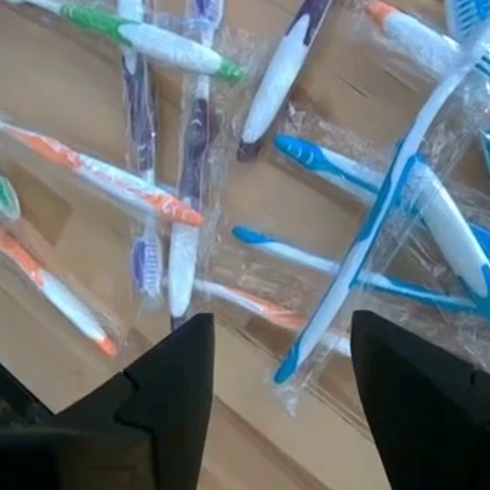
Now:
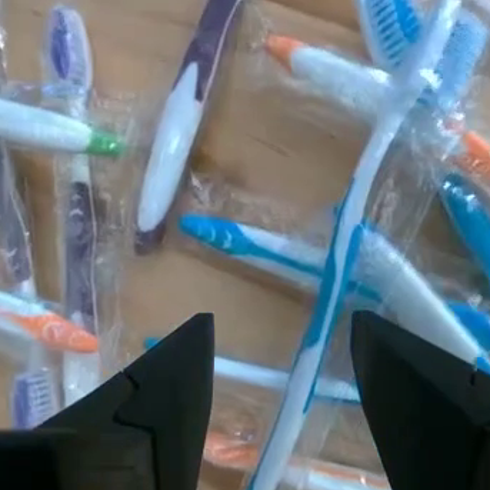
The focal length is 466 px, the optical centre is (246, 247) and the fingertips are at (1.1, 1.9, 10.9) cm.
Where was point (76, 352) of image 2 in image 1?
[185, 224]
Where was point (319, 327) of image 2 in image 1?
[369, 230]
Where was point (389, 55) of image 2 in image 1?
[462, 27]
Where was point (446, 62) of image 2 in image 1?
out of view
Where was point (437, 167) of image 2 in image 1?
[482, 120]
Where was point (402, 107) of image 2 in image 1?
[462, 70]
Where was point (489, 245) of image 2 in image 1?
out of view
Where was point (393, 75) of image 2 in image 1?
[461, 43]
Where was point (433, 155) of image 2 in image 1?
[480, 109]
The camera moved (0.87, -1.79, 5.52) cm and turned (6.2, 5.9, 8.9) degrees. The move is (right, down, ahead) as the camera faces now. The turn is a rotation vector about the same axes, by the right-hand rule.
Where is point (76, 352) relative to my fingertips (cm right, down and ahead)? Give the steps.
Same point in image 1: (185, 224)
Lens distortion: small
Without the rotation = (185, 224) rotated by (-6.2, -5.9, -8.9) degrees = (136, 288)
Disparity in y = 288 - 352 = -64 px
Pixels from centre = 288 - 247 = 41 px
Depth = (focal length × move down - pixels from centre × move ahead) / disparity = (466 × (-1.79) - 41 × 5.52) / (-64) = (-834.14 - 226.32) / (-64) = -1060.46 / (-64) = 16.6 cm
Right of the camera = (x - centre x) × depth / focal length = (76 - 246) × 16.6 / 466 = -6.1 cm
Down from the camera = (y - centre y) × depth / focal length = (352 - 247) × 16.6 / 466 = 3.7 cm
From the fingertips = (right, down, depth) - fingertips = (-6.1, 3.7, 16.6) - (1.1, 1.9, 10.9) = (-7.2, 1.8, 5.7) cm
Is that point where the fingertips would close? no
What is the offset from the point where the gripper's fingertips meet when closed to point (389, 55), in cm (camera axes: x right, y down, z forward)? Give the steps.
Same point in image 1: (462, 27)
Lens distortion: small
Without the rotation = (462, 27) rotated by (-6.2, -5.9, -8.9) degrees = (369, 68)
Disparity in x = 369 - 389 = -20 px
Pixels from centre = 369 - 246 = 123 px
Depth = (focal length × move right - pixels from centre × move ahead) / disparity = (466 × 0.87 - 123 × 5.52) / (-20) = (405.42 - 678.96) / (-20) = -273.54 / (-20) = 13.7 cm
Right of the camera = (x - centre x) × depth / focal length = (389 - 246) × 13.7 / 466 = 4.2 cm
Down from the camera = (y - centre y) × depth / focal length = (55 - 247) × 13.7 / 466 = -5.6 cm
From the fingertips = (right, down, depth) - fingertips = (4.2, -5.6, 13.7) - (1.1, 1.9, 10.9) = (3.1, -7.5, 2.8) cm
Is that point where the fingertips would close? no
